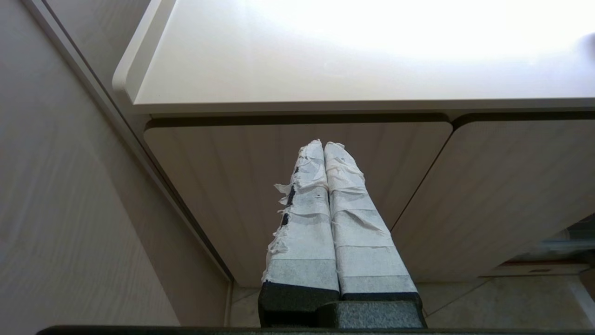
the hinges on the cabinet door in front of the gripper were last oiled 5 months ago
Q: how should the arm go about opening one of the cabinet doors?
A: Hook the fingertips behind the door's top edge and pull gently outward.
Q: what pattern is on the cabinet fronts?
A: faint vertical stripes
Q: 200mm: is the cabinet at (248, 186) farther than that from the camera?
A: Yep.
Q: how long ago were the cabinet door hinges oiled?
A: 5 months ago
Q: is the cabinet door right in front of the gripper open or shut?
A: The door in front of the gripper is shut.
